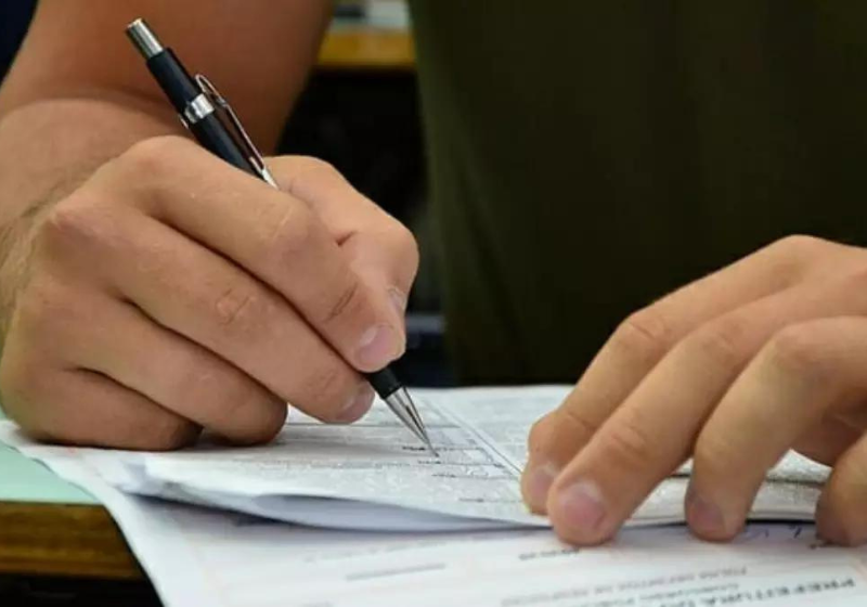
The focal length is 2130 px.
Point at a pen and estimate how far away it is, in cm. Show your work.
Pixel: (250, 162)
Opposite edges: (140, 18), (436, 451)
Span in pixels = √((436 - 140)² + (451 - 18)²) = 525 px
Actual span ≈ 13.6 cm
Distance from the camera = focal length × actual span / span in pixels = 2130 × 13.6 / 525 = 55.2 cm
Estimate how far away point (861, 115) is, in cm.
76.3
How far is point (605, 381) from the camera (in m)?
0.506
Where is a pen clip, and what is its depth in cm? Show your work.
Pixel: (236, 128)
Opposite edges: (199, 74), (276, 188)
Span in pixels = √((276 - 199)² + (188 - 74)²) = 138 px
Actual span ≈ 3.6 cm
Distance from the camera = focal length × actual span / span in pixels = 2130 × 3.6 / 138 = 55.6 cm
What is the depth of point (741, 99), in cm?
77.3
